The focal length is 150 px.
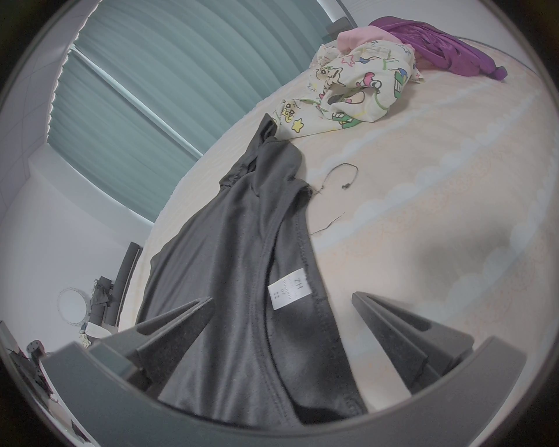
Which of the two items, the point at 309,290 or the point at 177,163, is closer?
the point at 309,290

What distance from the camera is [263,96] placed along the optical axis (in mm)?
1100

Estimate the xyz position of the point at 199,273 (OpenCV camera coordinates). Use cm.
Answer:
(-10.8, 6.8, 18.5)

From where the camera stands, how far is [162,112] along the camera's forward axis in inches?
39.57

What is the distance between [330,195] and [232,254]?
116 millimetres

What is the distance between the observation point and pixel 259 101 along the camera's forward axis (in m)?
1.129

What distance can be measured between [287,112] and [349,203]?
21.3 cm

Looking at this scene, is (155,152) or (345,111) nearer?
(345,111)

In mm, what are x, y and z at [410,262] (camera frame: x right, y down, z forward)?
(77, 23, 69)

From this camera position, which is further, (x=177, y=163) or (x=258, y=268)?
(x=177, y=163)

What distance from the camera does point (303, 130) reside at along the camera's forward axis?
0.644 feet

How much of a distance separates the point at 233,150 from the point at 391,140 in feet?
1.447

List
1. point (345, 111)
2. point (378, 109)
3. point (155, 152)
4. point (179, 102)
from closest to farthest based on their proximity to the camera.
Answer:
point (378, 109), point (345, 111), point (179, 102), point (155, 152)

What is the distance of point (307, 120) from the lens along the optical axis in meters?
0.189

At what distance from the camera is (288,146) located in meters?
0.195

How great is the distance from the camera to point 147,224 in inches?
77.79

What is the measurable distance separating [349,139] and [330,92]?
0.287 ft

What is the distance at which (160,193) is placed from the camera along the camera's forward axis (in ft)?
5.630

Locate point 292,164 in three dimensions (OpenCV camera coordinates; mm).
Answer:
(16, -67, 164)

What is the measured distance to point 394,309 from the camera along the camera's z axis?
5.7cm

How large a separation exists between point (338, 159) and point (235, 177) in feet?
0.557

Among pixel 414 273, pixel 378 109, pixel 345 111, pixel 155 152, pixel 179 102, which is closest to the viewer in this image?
pixel 414 273

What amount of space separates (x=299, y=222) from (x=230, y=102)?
5.036 feet
